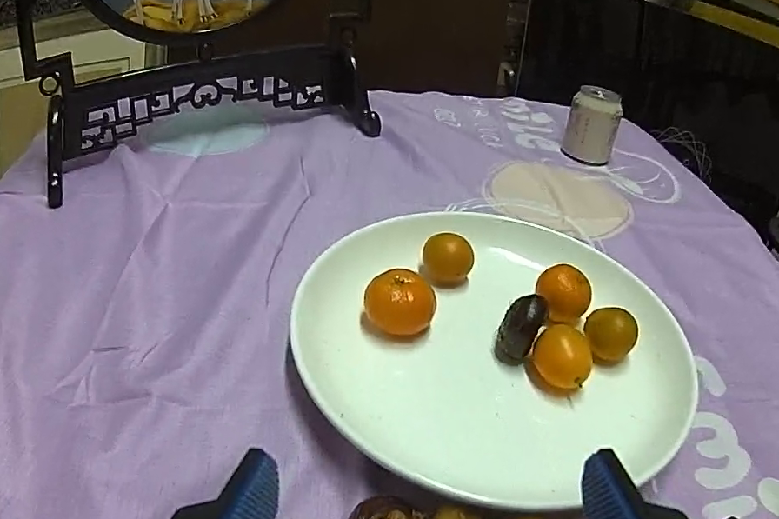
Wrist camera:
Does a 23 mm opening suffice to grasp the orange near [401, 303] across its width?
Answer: no
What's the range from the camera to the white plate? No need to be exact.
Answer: 297 mm
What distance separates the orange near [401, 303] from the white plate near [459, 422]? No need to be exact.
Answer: 80 mm
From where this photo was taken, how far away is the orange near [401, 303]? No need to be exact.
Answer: 324 mm
